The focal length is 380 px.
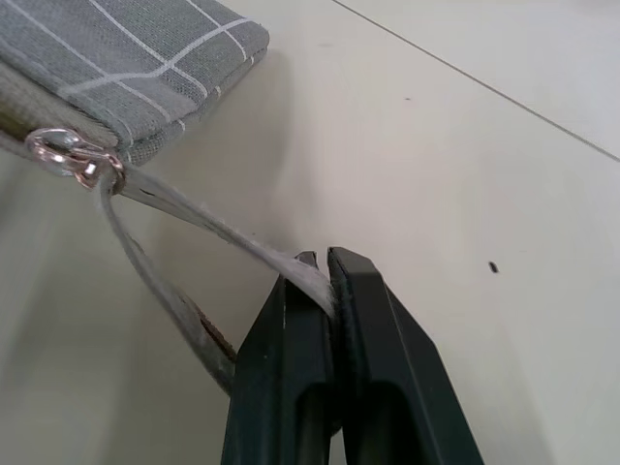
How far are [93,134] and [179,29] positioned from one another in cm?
7.3

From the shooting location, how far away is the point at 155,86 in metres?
0.114

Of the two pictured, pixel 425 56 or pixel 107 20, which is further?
pixel 425 56

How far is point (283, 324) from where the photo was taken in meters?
0.063

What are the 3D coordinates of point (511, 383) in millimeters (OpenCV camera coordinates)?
(53, 39, 97)

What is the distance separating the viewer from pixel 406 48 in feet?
0.612

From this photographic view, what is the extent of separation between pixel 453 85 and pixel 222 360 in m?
0.158

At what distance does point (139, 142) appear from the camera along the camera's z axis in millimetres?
94

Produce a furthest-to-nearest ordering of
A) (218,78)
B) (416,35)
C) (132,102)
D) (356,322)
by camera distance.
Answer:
(416,35) > (218,78) > (132,102) > (356,322)

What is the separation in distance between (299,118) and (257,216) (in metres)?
0.052

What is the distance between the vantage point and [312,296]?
0.068m

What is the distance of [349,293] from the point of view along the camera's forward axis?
0.069m

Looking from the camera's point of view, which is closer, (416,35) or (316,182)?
(316,182)

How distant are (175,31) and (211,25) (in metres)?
0.017

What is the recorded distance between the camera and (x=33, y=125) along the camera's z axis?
7.4 centimetres

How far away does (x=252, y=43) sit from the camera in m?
0.159

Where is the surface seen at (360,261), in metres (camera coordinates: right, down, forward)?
(0.012, 0.006, 0.081)

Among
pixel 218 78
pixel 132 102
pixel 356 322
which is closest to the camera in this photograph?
pixel 356 322

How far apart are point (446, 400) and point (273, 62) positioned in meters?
0.155

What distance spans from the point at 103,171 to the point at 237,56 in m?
0.090

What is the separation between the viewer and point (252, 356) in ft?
0.202

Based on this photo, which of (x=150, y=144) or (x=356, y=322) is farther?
(x=150, y=144)

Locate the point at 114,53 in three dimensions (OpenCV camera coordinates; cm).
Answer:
(-5.4, -5.1, 10.8)
